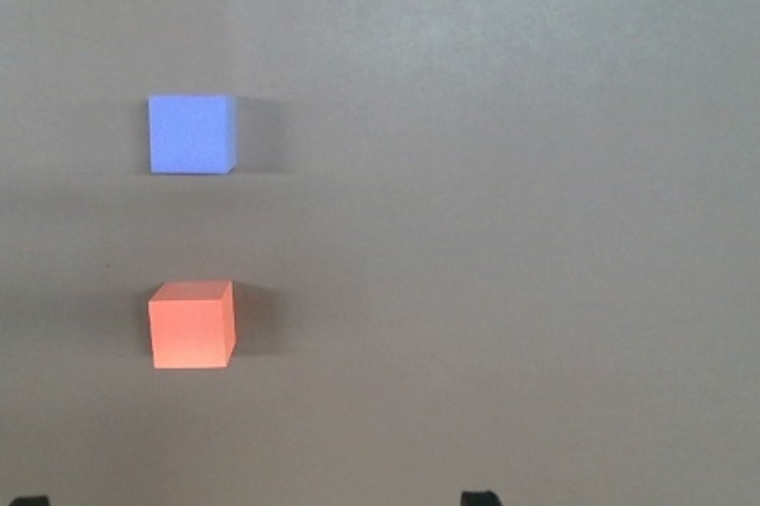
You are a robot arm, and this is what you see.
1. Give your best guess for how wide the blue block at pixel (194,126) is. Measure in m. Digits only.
0.065
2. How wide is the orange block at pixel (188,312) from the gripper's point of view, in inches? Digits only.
2.7
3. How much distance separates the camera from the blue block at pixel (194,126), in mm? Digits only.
536
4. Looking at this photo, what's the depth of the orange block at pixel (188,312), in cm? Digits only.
57.6
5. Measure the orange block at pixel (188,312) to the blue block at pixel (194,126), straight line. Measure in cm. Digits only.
15.3
